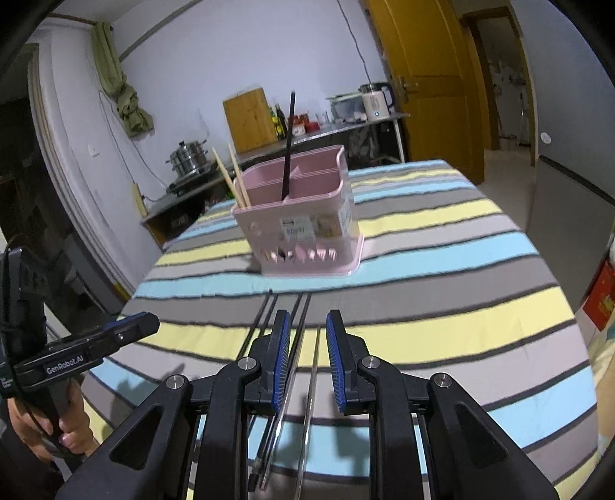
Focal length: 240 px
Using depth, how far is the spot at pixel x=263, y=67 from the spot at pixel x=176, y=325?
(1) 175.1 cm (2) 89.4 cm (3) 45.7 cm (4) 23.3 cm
1
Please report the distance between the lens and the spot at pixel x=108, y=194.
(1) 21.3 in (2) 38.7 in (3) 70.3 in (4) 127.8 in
2
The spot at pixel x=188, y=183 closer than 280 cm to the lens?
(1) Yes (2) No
1
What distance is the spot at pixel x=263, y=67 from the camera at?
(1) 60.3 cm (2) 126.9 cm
2
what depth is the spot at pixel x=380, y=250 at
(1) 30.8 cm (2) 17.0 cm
1
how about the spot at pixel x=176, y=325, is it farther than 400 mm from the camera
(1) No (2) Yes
1
